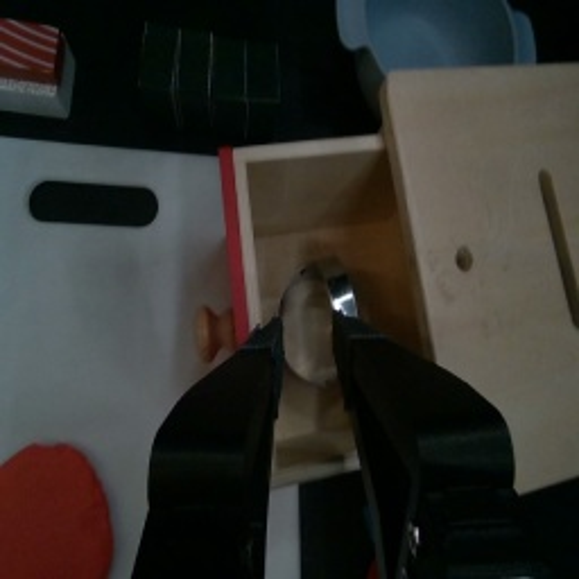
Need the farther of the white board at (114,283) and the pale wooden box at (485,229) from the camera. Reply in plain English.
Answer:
The white board sits farther back.
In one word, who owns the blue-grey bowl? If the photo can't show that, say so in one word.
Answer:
Unknown
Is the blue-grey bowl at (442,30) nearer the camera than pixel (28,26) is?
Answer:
nope
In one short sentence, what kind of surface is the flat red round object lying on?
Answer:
It is lying on a pale white or grey board with a dark, rounded slot cut in it.
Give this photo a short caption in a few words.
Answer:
Gripper reaching into a wooden drawer
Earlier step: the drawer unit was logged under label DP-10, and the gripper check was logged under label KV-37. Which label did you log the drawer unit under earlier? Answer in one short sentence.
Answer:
The drawer unit was logged under label DP-10.
